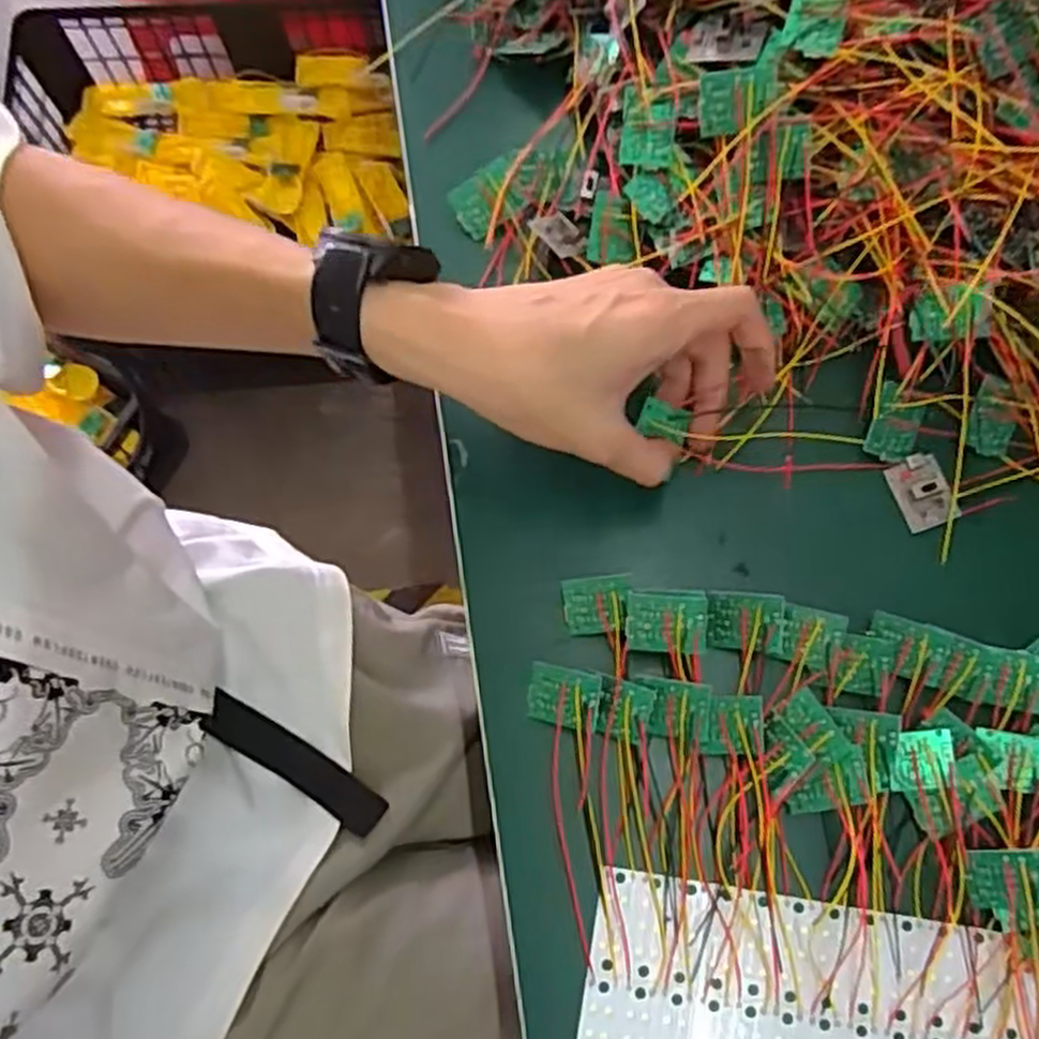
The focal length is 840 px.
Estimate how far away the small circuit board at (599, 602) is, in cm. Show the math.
Edges: (560, 590), (630, 590)
Actual size ≈ 3.3 cm
Size in pixels = 630 - 560 = 70 px
Distance = focal length * actual size / size in pixels = 840 * 3.3 / 70 = 39.6 cm
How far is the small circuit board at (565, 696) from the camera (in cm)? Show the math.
Edges: (527, 691), (600, 705)
Actual size ≈ 3.4 cm
Size in pixels = sqrt((600 - 527)^2 + (705 - 691)^2) = 74 px
Distance = focal length * actual size / size in pixels = 840 * 3.4 / 74 = 38.6 cm
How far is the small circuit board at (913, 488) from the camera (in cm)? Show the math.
Edges: (905, 458), (939, 527)
Actual size ≈ 3.8 cm
Size in pixels = sqrt((939 - 905)^2 + (527 - 458)^2) = 77 px
Distance = focal length * actual size / size in pixels = 840 * 3.8 / 77 = 41.5 cm
